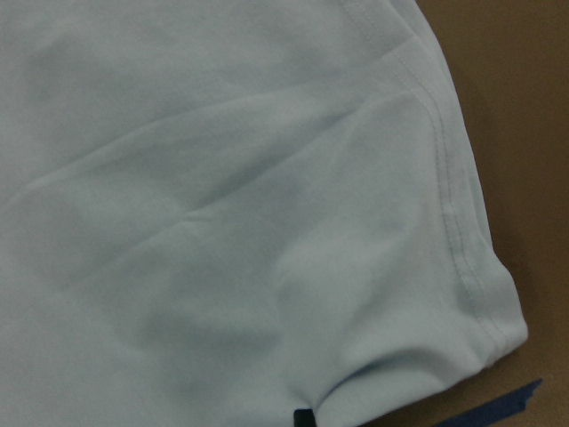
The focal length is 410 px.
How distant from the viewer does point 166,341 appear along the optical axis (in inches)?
7.88

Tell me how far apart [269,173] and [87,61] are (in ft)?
0.380

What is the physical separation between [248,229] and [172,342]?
0.066m

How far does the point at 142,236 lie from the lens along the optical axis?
206 millimetres

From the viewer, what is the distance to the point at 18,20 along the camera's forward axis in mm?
223

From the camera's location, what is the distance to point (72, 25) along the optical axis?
0.220 m

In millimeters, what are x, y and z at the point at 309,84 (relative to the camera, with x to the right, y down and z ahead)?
(13, -66, 213)

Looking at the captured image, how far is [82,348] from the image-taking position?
0.661 ft

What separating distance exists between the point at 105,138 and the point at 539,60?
0.728 ft

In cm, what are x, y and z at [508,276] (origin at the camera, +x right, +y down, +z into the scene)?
(10.3, 3.0, 19.1)

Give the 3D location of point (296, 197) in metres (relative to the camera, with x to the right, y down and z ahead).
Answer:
(0.005, -0.008, 0.204)

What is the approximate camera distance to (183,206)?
0.683ft

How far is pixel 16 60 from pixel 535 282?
29.1 centimetres

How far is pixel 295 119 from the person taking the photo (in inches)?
8.17

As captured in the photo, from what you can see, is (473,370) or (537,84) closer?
(473,370)

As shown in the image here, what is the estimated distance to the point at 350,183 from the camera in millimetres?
200

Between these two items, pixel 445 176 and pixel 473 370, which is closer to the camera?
pixel 473 370

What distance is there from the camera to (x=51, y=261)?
8.24 inches

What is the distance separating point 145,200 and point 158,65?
72 millimetres

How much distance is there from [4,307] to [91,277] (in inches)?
1.81
